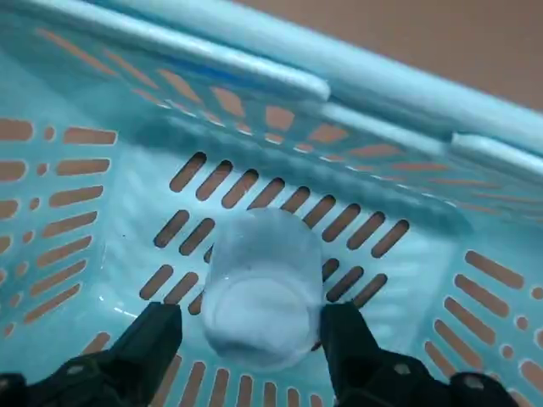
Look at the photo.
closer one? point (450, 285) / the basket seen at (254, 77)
basket seen at (254, 77)
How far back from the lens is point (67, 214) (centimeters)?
18.0
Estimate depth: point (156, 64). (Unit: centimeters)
8.8
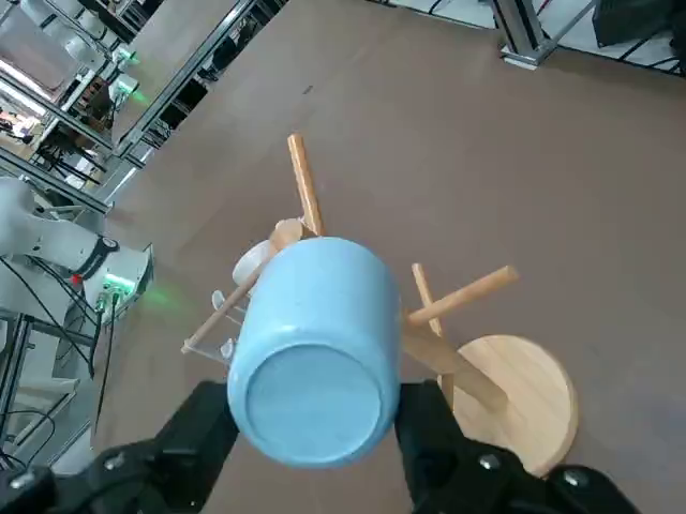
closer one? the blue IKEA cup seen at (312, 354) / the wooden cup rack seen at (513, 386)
blue IKEA cup
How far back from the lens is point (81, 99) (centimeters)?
548.6
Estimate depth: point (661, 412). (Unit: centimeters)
35.8
